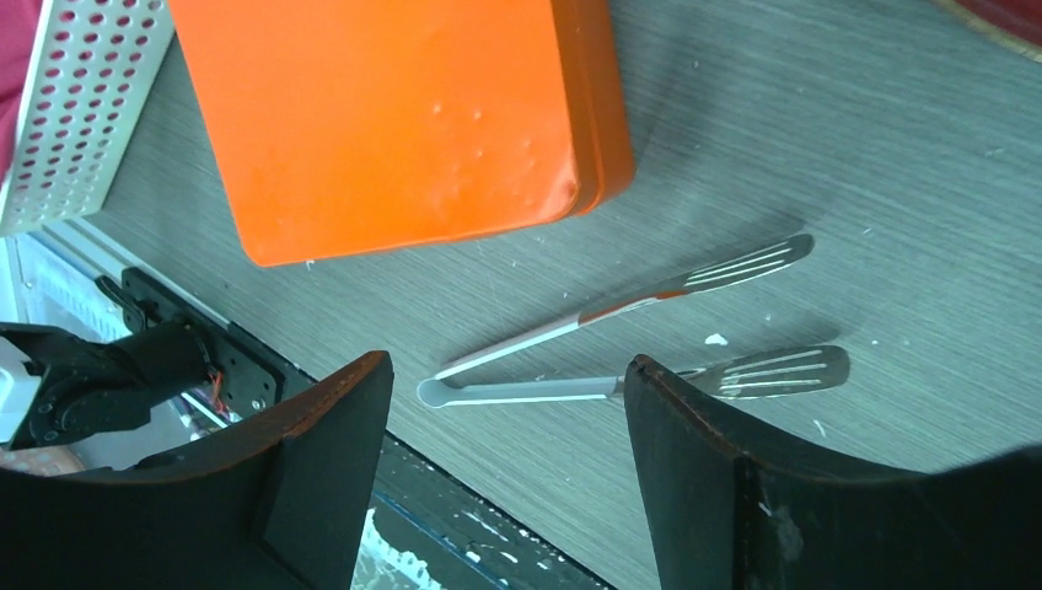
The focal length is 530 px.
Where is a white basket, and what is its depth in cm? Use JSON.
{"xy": [102, 37], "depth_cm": 33.1}
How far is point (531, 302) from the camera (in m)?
0.312
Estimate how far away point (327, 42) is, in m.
0.230
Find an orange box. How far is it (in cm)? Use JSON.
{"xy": [414, 117], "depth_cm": 22.1}
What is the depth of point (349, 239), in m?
0.255
